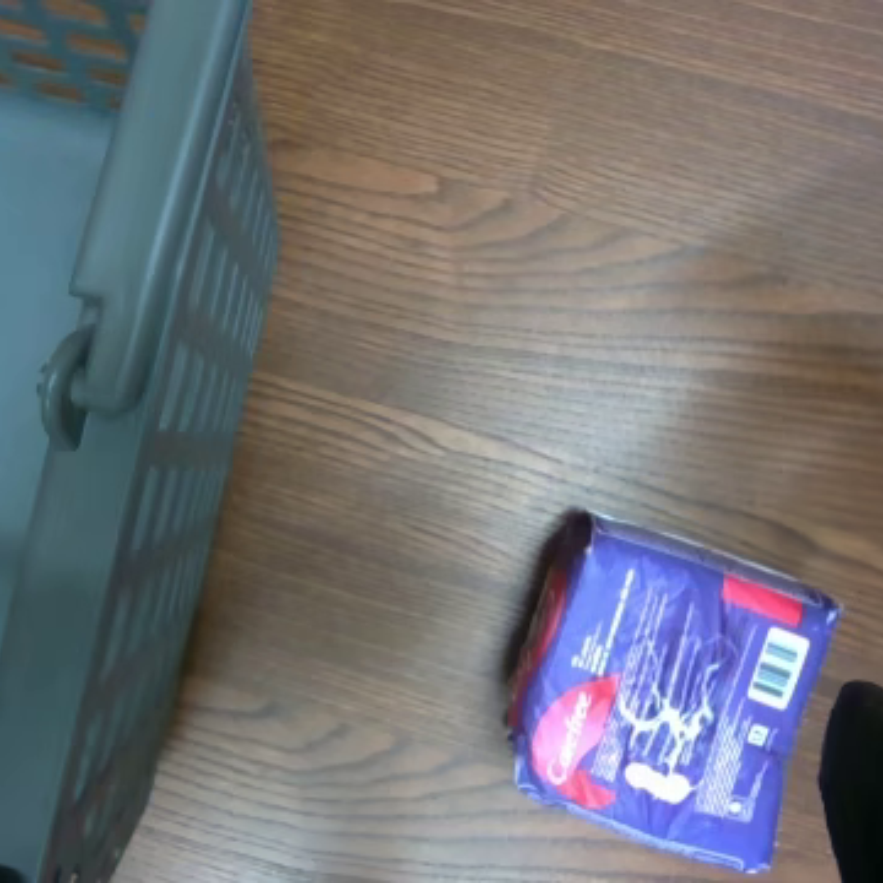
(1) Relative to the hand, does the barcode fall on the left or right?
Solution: Right
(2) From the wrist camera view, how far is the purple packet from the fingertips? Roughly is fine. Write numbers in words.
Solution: Twenty-nine centimetres
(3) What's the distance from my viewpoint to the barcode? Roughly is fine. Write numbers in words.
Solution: Thirty-five centimetres
